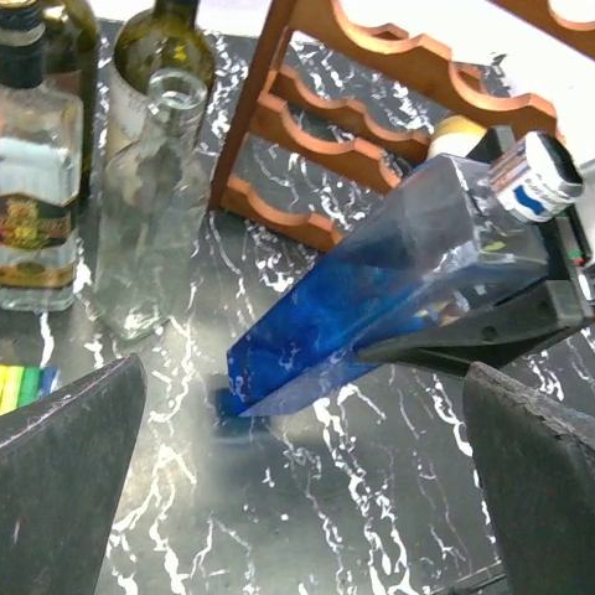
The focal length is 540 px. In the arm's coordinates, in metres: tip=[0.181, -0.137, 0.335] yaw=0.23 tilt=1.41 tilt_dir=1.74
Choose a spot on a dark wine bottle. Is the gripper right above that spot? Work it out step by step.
Dark wine bottle: at (72, 30)
Where the gripper would land: (151, 519)
Offset right in the image ≈ -0.117 m
Offset up in the image ≈ 0.276 m
Image right, in the arm's axes = (cos(yaw), sin(yaw)) = (cos(0.23), sin(0.23)) = (0.974, 0.228)
Image up, in the arm's axes = (-sin(yaw), cos(yaw)) = (-0.228, 0.974)
Move = offset right × image right + offset up × image up = -0.117 × (0.974, 0.228) + 0.276 × (-0.228, 0.974) = (-0.177, 0.242) m
Goal = tip + move = (0.181, -0.137) + (-0.177, 0.242) = (0.004, 0.105) m
Length of the move = √((-0.177)² + 0.242²) = 0.300 m
Lined up (within 0.02 m)? 0.300 ≥ 0.02, so no
